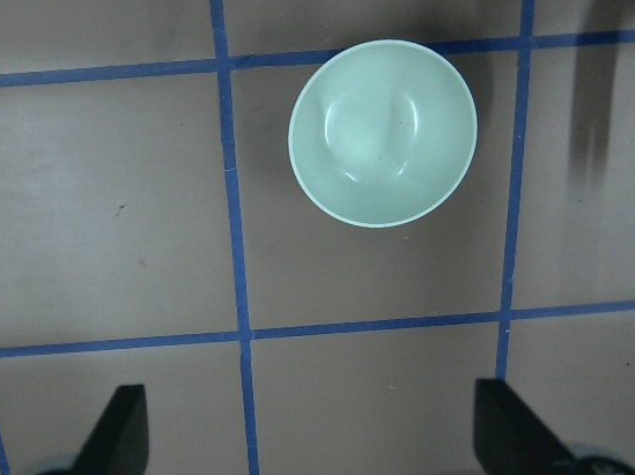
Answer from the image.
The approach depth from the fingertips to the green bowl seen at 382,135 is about 28.8 centimeters.
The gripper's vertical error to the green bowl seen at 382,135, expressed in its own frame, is 7.9 centimeters up.
